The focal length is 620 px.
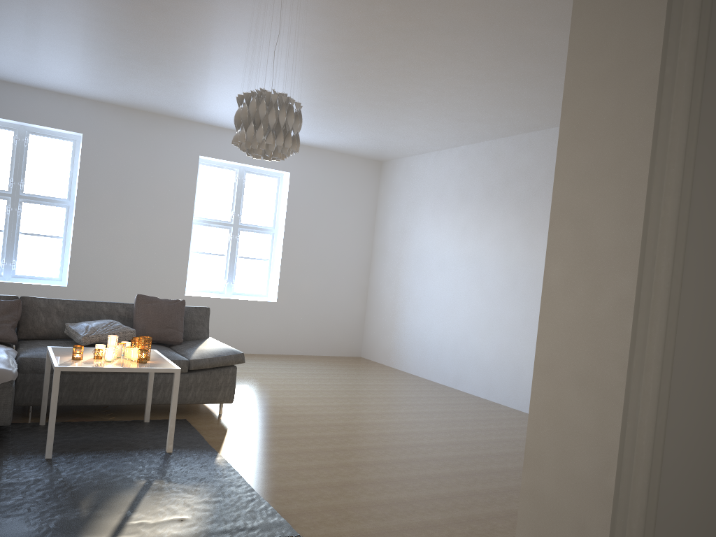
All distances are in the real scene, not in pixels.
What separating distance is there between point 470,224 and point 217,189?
3.24 m

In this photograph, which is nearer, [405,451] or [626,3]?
[626,3]

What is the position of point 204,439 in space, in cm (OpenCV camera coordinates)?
(-99, 104, 400)

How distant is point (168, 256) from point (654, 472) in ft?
23.7

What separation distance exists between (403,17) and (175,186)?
4364mm

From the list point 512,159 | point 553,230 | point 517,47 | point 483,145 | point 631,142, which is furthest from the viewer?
point 483,145

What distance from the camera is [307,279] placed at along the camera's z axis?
8347 mm

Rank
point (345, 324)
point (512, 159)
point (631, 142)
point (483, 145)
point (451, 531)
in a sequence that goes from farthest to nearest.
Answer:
1. point (345, 324)
2. point (483, 145)
3. point (512, 159)
4. point (451, 531)
5. point (631, 142)

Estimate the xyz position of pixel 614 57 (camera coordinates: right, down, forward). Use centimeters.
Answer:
(32, -27, 77)

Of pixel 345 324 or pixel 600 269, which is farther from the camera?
pixel 345 324

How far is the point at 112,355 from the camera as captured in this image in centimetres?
365

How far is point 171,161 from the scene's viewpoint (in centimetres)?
739

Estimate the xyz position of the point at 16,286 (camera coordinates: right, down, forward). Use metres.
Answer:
(-3.67, 0.09, 6.66)

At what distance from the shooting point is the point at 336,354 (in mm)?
8632

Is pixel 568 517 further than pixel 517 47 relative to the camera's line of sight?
No

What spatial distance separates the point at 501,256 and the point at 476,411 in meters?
1.68

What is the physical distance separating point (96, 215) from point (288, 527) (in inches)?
209

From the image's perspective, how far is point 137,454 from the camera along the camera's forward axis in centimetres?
357

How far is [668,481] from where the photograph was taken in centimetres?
76

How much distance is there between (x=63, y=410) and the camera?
434cm

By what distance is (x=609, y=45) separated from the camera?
0.78 meters

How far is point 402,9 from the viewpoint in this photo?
3744 mm

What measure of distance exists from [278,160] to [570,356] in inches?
108
